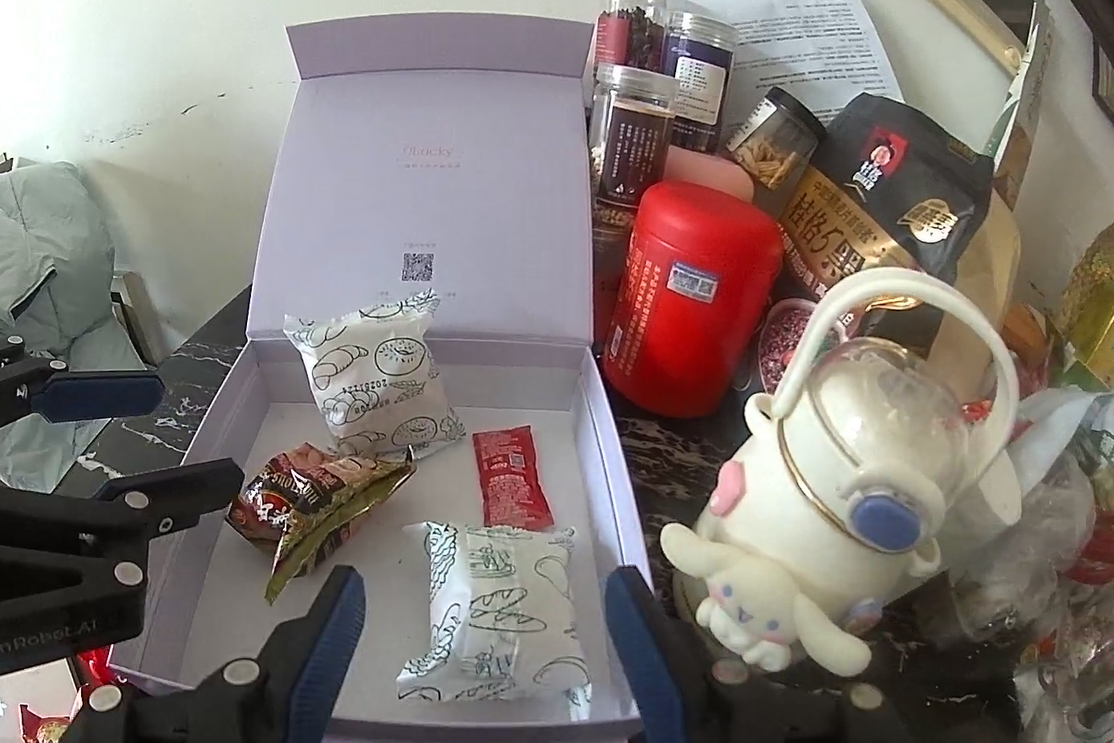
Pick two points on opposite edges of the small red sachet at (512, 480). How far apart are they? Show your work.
Physical size: about 3.5 cm
Opposite edges: (479, 485), (538, 477)
Apparent size = sqrt((538 - 479)^2 + (485 - 477)^2) = 60 px
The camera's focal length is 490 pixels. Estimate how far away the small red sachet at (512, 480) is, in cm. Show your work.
Depth = focal length * physical size / apparent size = 490 * 3.5 / 60 = 28.6 cm
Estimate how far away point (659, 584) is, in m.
0.251
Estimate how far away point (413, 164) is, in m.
0.296
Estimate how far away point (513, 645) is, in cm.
17.5
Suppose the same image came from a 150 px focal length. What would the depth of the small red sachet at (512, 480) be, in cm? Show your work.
Depth = focal length * physical size / apparent size = 150 * 3.5 / 60 = 8.8 cm
